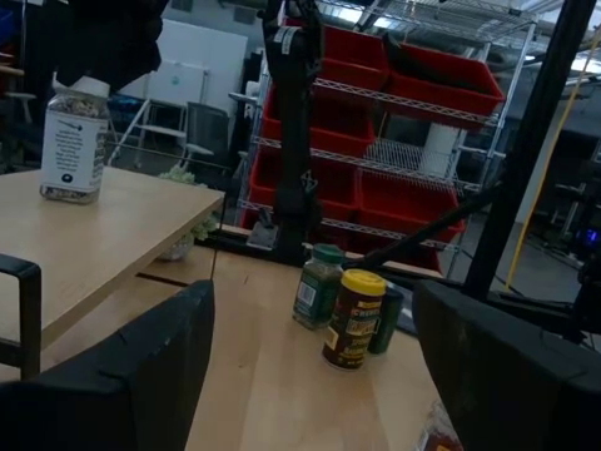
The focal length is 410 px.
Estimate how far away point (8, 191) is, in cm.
35.3
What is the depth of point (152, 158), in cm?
452.7
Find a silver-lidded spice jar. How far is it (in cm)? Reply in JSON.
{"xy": [75, 120], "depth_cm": 31.7}
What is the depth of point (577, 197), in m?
4.76
